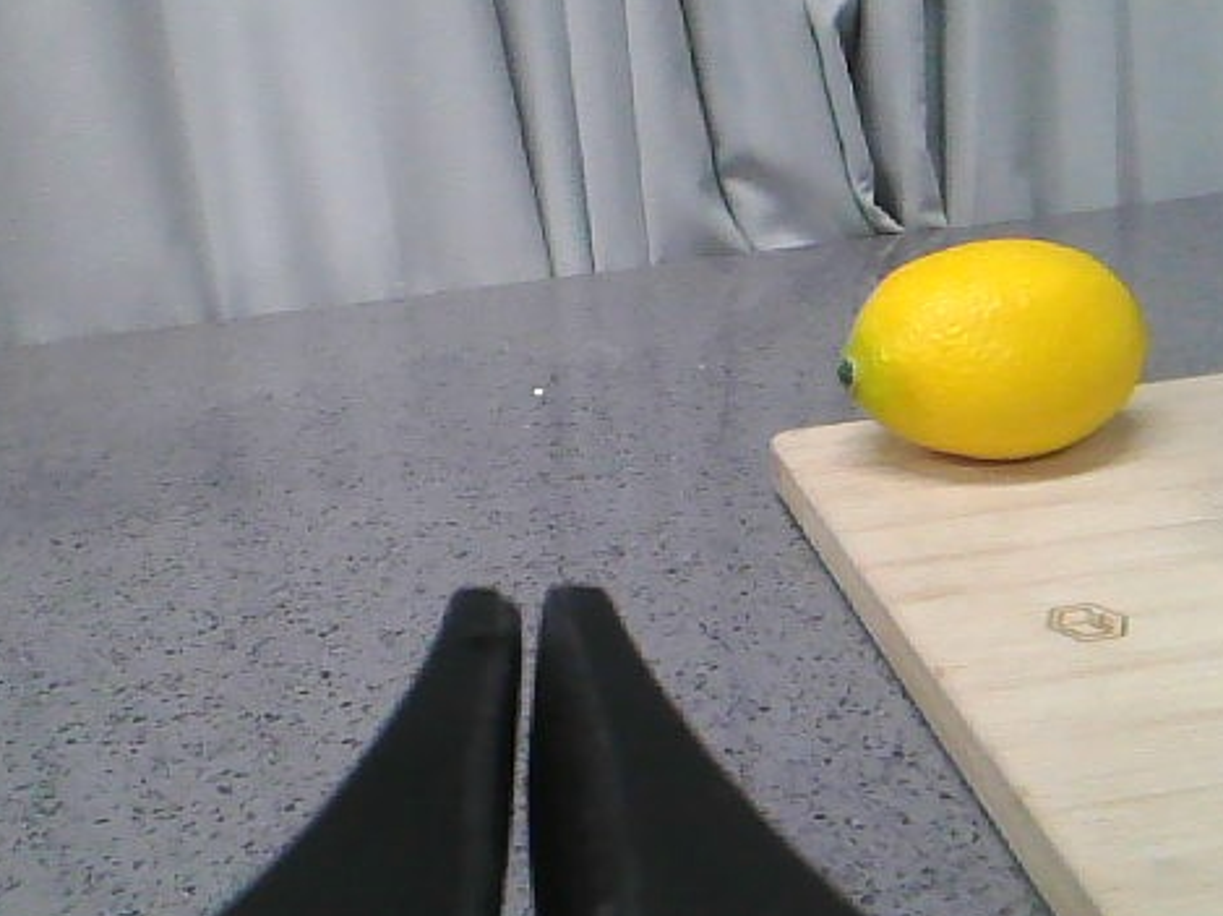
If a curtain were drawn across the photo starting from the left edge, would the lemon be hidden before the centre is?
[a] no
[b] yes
[a]
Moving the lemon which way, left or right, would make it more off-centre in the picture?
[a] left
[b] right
[b]
